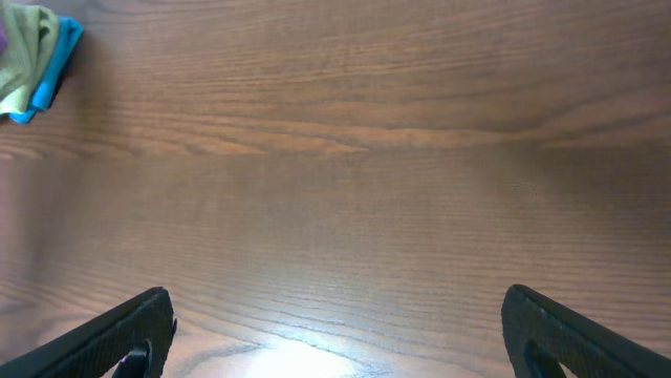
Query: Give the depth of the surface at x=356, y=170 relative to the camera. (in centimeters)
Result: I'd say 31.2 centimeters.
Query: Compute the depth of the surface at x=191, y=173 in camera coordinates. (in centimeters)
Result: Around 37.2 centimeters.
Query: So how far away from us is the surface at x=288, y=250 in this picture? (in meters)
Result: Around 0.314 meters.
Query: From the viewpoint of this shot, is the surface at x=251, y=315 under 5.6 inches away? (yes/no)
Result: no
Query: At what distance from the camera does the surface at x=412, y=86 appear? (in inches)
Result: 12.3 inches.
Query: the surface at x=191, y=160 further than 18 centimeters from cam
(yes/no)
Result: yes
